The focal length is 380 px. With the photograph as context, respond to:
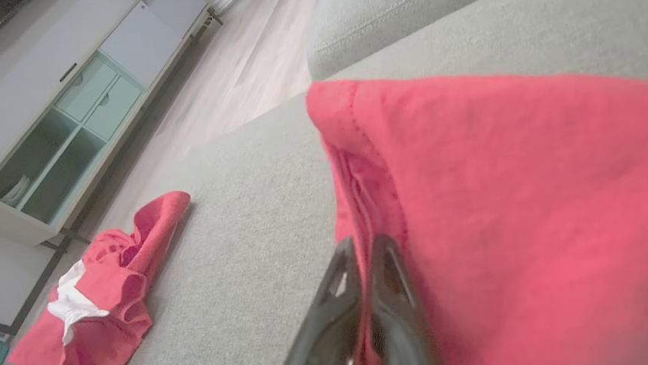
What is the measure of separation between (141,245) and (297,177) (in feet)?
0.565

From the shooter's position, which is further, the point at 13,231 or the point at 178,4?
the point at 178,4

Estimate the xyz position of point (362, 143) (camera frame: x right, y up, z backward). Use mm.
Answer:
(12, 12, -117)

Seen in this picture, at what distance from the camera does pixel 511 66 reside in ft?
0.676

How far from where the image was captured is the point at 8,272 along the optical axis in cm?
192.0

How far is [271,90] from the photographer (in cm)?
159.6

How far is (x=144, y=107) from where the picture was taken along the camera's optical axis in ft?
8.095

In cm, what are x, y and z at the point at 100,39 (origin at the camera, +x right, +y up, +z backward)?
(-126.0, 80.3, -230.8)

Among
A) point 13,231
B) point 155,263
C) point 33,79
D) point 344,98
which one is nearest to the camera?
point 344,98

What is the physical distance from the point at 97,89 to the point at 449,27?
2.372 m

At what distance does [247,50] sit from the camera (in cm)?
219.0

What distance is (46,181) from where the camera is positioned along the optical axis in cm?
196.3

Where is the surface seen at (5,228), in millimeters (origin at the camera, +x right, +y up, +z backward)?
(-1517, -223, -1887)

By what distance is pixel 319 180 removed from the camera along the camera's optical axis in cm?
26.1

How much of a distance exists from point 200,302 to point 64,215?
2016 mm

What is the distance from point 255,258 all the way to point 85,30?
294.8cm

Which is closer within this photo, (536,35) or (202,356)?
(536,35)

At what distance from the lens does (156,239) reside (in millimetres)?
347

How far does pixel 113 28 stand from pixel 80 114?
24.14 inches

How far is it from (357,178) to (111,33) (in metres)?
2.708

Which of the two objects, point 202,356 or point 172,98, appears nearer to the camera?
point 202,356

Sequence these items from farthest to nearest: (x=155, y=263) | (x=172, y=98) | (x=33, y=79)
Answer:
(x=172, y=98)
(x=33, y=79)
(x=155, y=263)

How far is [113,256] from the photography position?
0.352m
